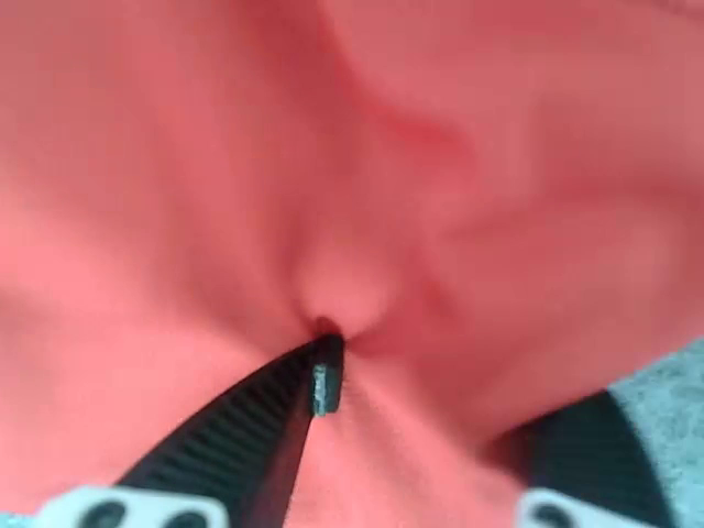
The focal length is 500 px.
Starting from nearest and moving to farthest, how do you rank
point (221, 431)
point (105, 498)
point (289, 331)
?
1. point (105, 498)
2. point (221, 431)
3. point (289, 331)

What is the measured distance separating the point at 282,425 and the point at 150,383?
0.220ft

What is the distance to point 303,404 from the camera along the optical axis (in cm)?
11.3

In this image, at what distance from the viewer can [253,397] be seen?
0.103 metres

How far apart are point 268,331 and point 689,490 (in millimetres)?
133

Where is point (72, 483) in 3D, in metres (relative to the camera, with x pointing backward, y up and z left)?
(-0.160, -0.072, 0.088)

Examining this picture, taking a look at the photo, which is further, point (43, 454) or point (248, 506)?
point (43, 454)

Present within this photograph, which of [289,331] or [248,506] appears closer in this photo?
[248,506]

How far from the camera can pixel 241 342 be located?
0.139 metres

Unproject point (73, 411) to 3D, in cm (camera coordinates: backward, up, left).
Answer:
(-15.3, -4.7, 8.4)

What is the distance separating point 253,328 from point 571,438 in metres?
0.082

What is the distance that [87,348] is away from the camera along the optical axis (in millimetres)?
146

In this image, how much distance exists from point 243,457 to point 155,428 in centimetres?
7.7

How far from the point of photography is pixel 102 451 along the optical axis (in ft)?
0.513

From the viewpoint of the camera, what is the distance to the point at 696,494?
0.148 meters

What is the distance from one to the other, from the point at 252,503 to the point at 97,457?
4.01 inches

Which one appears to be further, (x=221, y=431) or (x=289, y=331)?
(x=289, y=331)

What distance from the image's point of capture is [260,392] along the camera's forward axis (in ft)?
0.345

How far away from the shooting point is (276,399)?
4.09 inches

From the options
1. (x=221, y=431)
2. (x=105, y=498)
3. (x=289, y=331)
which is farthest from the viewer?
(x=289, y=331)

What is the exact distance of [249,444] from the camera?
0.092 meters

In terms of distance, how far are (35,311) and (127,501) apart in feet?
0.294

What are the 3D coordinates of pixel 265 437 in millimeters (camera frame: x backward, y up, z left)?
(-94, -34, 16)
